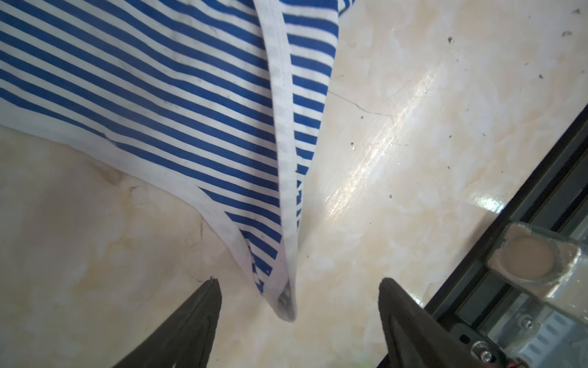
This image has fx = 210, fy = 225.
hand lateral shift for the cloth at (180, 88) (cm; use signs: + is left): 6.9
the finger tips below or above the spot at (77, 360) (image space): above
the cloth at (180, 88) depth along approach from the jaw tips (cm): 7.5
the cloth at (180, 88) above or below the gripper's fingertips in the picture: above
